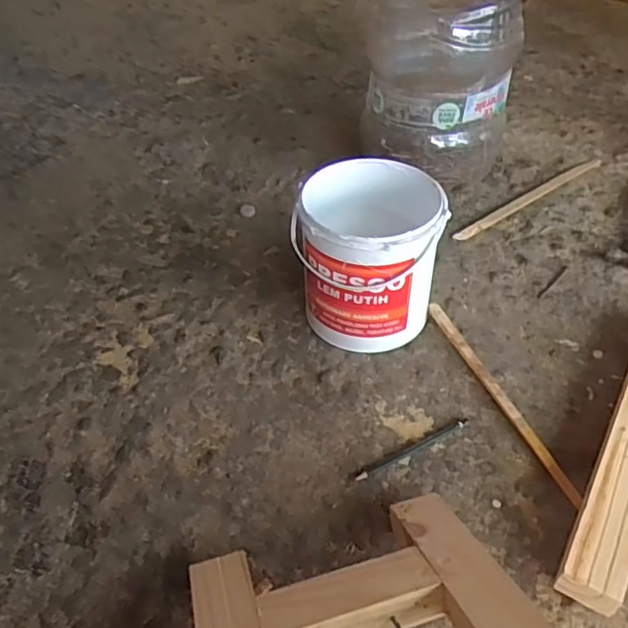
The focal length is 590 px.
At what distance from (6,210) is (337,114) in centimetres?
70.2

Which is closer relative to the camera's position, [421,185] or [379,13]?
[421,185]

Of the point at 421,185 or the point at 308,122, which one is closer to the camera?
the point at 421,185

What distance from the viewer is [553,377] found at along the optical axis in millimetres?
767

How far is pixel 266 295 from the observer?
89.2 centimetres

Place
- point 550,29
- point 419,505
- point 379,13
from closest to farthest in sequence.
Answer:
point 419,505 < point 379,13 < point 550,29

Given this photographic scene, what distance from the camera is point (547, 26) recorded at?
1684mm

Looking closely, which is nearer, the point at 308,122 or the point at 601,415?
the point at 601,415

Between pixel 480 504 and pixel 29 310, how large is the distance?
2.199 ft

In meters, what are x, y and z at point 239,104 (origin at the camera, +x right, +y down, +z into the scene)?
(-0.173, -0.485, 1.357)

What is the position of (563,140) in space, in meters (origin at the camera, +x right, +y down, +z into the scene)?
(0.515, -0.358, 1.211)

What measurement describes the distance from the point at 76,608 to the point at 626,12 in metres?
2.04

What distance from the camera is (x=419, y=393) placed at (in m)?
0.74

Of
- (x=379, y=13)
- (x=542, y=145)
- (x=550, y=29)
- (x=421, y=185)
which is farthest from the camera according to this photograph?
(x=550, y=29)

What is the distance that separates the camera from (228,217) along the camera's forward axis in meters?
1.04

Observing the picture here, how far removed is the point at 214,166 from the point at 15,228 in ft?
1.24

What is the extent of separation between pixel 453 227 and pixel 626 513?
1.781 feet

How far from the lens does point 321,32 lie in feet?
5.59

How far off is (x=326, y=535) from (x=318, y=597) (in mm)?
112

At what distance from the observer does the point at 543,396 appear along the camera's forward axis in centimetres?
74.2

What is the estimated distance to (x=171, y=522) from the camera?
0.62 meters

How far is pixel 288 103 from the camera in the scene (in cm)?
136.0

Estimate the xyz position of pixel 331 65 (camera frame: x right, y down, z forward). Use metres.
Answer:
(0.044, -0.632, 1.496)
